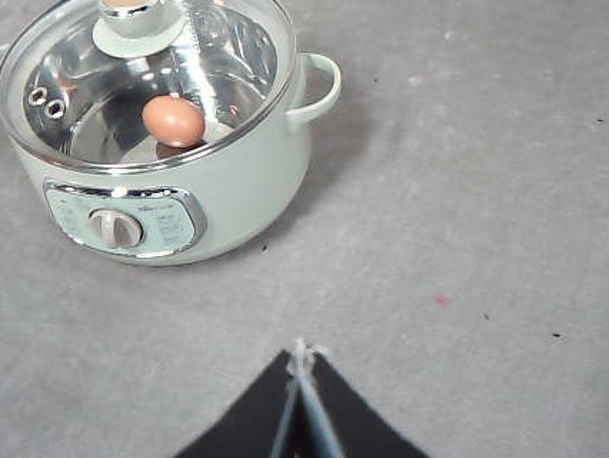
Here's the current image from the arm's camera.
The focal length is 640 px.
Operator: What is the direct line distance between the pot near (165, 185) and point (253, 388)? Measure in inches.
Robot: Around 14.4 inches, point to point.
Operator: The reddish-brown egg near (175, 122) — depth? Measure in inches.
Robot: About 20.5 inches from the camera.
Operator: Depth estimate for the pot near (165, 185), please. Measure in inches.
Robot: That's 18.0 inches.
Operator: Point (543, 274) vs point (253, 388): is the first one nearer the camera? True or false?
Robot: False
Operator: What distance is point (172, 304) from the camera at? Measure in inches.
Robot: It's 21.0 inches away.
